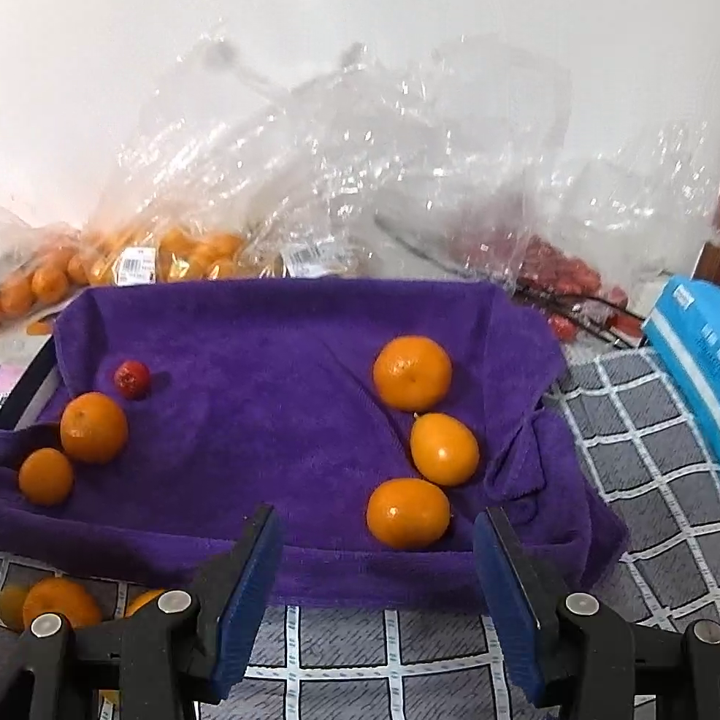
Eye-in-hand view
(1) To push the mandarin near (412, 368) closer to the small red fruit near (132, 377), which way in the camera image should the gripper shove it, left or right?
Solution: left
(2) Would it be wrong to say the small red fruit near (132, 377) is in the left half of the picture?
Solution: no
